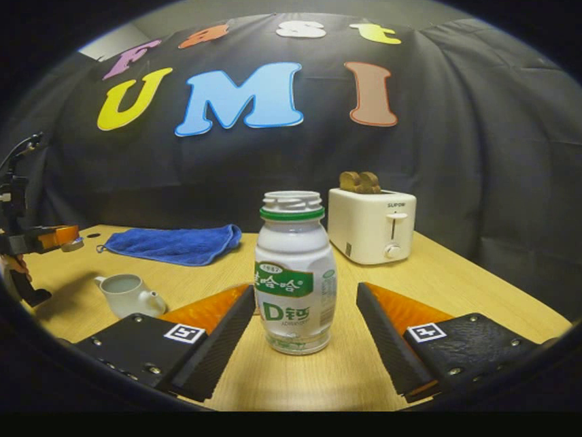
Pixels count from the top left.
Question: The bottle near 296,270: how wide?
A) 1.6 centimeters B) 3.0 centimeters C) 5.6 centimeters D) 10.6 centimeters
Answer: C

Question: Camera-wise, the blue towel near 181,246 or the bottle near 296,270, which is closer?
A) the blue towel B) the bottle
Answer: B

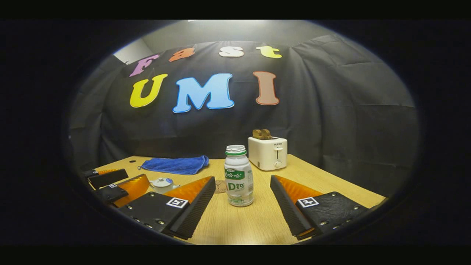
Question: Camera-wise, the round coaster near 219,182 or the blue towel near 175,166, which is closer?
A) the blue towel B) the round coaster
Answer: B

